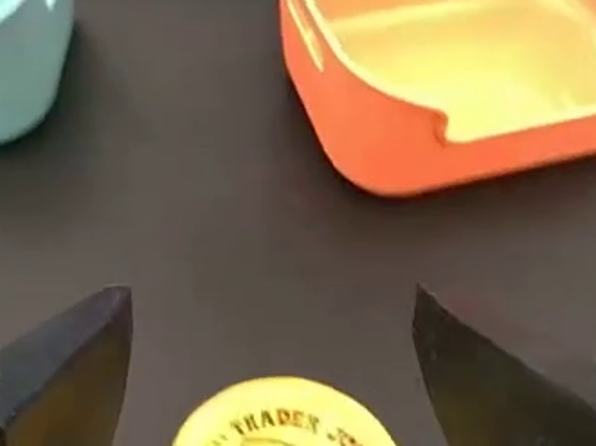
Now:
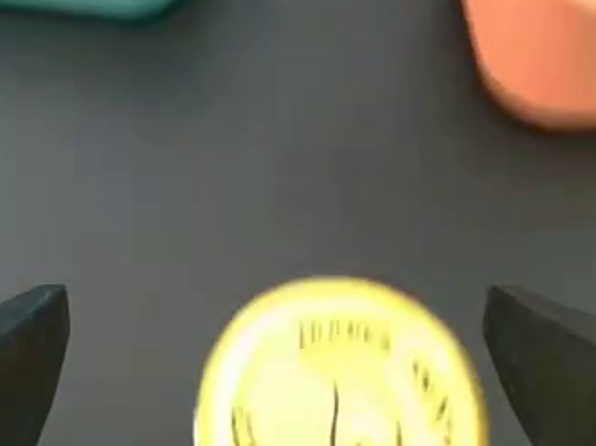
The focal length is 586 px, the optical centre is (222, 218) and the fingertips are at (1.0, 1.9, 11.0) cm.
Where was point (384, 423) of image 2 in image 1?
out of view
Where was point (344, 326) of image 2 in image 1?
[275, 414]
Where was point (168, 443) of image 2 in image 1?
out of view
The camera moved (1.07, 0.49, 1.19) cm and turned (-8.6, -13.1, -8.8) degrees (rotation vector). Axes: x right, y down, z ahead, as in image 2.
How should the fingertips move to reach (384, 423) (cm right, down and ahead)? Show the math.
Same point in image 1: out of view, so can't triangulate
Depth by eye ≈ 9.7 cm
Right of the camera = (x − centre x) × depth / focal length = (384 − 222) × 9.7 / 586 = 2.7 cm
Down from the camera = (y − centre y) × depth / focal length = (423 − 218) × 9.7 / 586 = 3.4 cm
From the fingertips = (right, down, depth) − fingertips = (2.7, 3.4, 9.7) − (1.0, 1.9, 11.0) = (1.7, 1.5, -1.3) cm
Is that point where the fingertips would close? maybe
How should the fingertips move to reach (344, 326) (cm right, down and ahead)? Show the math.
Same point in image 1: (275, 414)
Lens distortion: small
Without the rotation = (275, 414) rotated by (8.6, 13.1, 8.8) degrees = (385, 342)
Shift in x = 385 − 344 = 41 px
Pixels from centre = 385 − 222 = 163 px
Depth = (focal length × move right − pixels from centre × move ahead) / shift = (586 × 1.07 − 163 × 1.19) / 41 = (627.02 − 193.97) / 41 = 433.05 / 41 = 10.6 cm
Right of the camera = (x − centre x) × depth / focal length = (344 − 222) × 10.6 / 586 = 2.2 cm
Down from the camera = (y − centre y) × depth / focal length = (326 − 218) × 10.6 / 586 = 2.0 cm
From the fingertips = (right, down, depth) − fingertips = (2.2, 2.0, 10.6) − (1.0, 1.9, 11.0) = (1.2, 0.1, -0.4) cm
Is that point where the fingertips would close? yes
